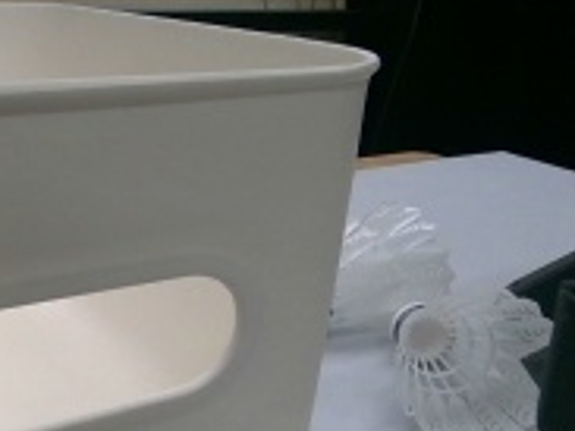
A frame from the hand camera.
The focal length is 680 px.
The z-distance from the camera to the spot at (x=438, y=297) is 34.7 cm.
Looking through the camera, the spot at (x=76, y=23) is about 29.8 cm away.
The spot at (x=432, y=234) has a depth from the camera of 35.0 cm.
